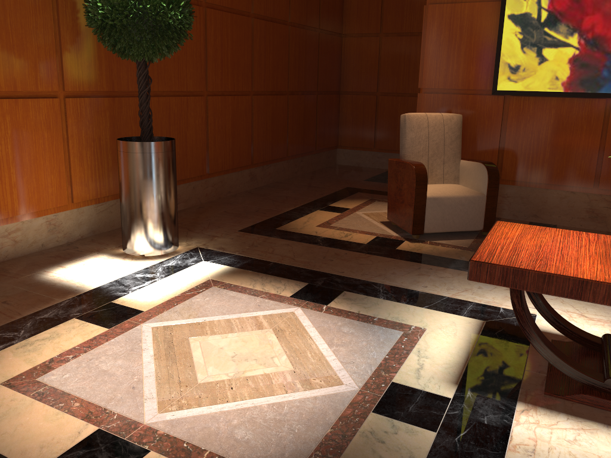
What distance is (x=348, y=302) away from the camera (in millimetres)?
2956

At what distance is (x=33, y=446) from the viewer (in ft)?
5.70

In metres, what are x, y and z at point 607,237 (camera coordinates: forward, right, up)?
(2.40, 1.37, -0.14)

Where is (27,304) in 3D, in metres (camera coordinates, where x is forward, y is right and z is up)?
(2.82, -1.48, -0.52)

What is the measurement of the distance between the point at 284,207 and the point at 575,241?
3.18 m

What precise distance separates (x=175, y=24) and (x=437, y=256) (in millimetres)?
2368

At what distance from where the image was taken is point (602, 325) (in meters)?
2.74

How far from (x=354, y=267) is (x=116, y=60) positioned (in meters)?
2.39

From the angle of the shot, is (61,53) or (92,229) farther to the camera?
(92,229)

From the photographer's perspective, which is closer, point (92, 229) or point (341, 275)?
point (341, 275)

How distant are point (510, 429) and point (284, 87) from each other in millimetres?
5058

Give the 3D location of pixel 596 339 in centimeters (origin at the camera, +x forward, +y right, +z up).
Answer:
(238, 131, -59)

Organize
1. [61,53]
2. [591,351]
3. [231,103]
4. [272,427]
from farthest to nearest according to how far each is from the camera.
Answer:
[231,103] → [61,53] → [591,351] → [272,427]

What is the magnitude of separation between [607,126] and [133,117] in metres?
3.91

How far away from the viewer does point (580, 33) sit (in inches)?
170

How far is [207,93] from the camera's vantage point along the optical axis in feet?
16.7

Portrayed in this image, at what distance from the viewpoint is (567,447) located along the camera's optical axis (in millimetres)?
1798

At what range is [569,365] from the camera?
2.09m

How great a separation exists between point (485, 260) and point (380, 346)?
2.31 feet

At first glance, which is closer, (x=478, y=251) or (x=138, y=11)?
(x=478, y=251)

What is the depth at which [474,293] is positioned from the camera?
312cm

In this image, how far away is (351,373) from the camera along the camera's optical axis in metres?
2.23

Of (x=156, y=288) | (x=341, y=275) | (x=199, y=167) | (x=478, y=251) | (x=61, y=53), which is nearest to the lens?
(x=478, y=251)
